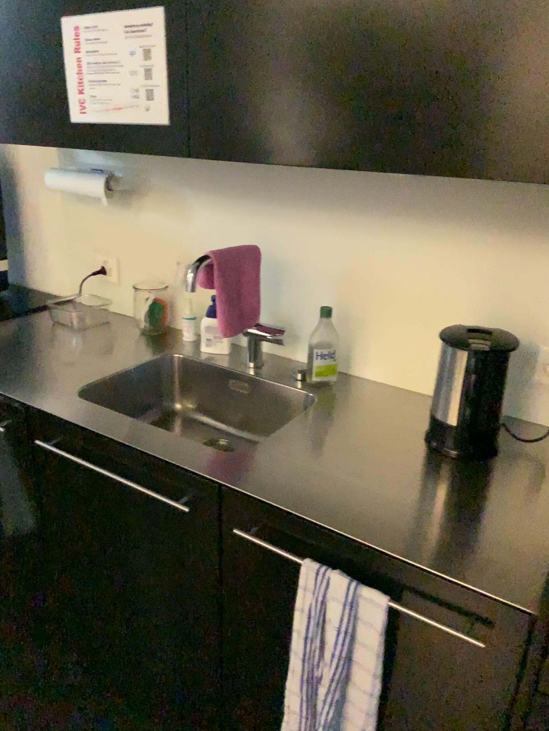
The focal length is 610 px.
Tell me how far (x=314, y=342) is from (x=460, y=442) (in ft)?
1.55

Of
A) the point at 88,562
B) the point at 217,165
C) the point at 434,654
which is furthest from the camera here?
the point at 217,165

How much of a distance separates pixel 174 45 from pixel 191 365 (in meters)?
0.81

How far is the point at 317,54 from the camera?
40.7 inches

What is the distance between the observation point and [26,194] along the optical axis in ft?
6.97

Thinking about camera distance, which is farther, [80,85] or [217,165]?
[217,165]

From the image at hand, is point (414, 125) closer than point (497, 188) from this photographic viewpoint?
Yes

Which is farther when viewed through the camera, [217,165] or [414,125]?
[217,165]

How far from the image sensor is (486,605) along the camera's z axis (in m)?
0.88

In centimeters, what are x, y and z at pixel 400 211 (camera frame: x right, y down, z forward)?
(29, -34, 140)

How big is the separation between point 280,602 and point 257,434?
512 millimetres

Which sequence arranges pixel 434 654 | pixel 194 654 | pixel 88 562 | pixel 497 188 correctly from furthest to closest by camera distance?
pixel 88 562 > pixel 194 654 > pixel 497 188 > pixel 434 654

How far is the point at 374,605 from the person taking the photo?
96 centimetres

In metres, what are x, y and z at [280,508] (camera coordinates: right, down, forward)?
(0.01, 0.26, 1.05)

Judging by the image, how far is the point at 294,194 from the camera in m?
1.54

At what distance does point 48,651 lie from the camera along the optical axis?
172cm

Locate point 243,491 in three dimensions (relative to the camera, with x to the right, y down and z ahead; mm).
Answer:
(-54, 239, 1088)

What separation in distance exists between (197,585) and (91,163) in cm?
131

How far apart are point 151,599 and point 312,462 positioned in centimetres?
51

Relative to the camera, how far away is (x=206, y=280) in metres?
1.44

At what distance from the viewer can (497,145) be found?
92 cm

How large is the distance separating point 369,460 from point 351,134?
24.0 inches

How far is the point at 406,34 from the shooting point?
0.95 m
